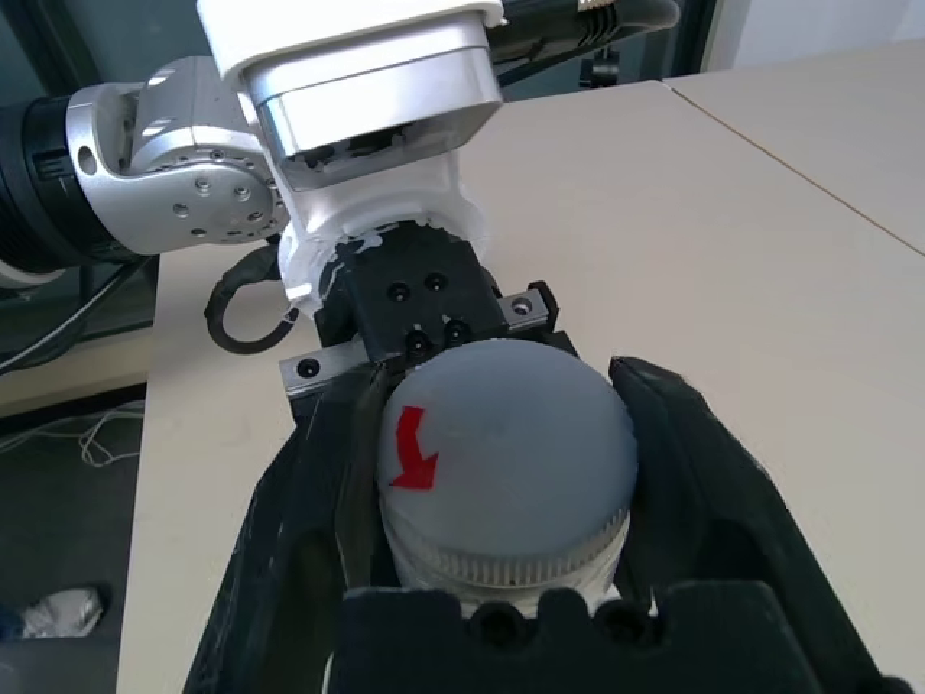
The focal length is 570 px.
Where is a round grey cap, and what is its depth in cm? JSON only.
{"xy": [505, 435], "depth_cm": 10.4}
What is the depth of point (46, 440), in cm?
129.0
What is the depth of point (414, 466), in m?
0.102
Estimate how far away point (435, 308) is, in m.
0.154
